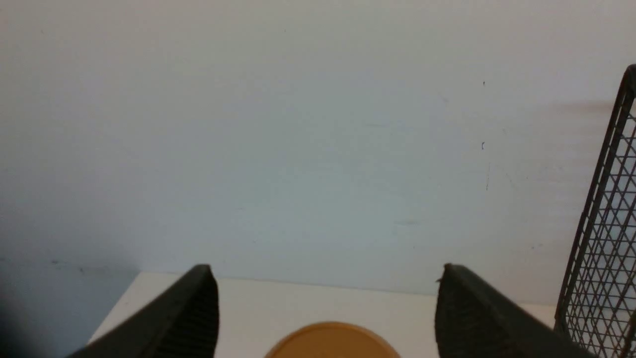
The spot at pixel (159, 262) vs the spot at pixel (222, 36): how much deeper into the scene is the first?
(1) 15.8 cm
(2) 7.4 cm
(3) 33.6 cm
(4) 71.5 cm
Answer:
1
Estimate how far from the lens the spot at pixel (403, 44) is.
(1) 19.7 cm
(2) 32.4 cm
Answer:
2
How much extra depth does the spot at pixel (373, 254) have over the spot at pixel (417, 67)?
(1) 34.0 cm
(2) 11.7 cm
(3) 19.9 cm
(4) 58.0 cm
Answer:
2
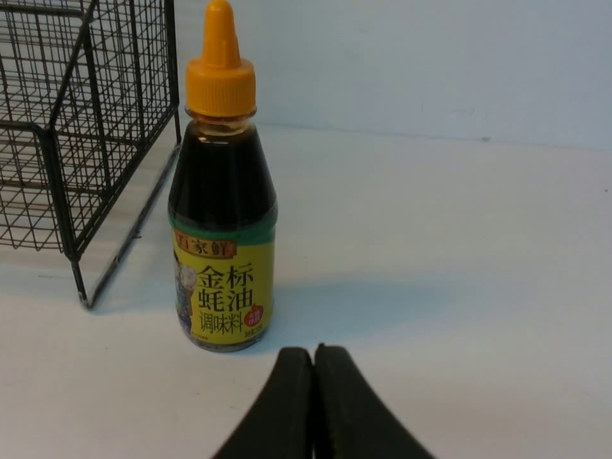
Estimate how far from the lens the spot at pixel (7, 63) is.
(1) 15.8 cm
(2) 58.2 cm
(3) 30.3 cm
Answer:
2
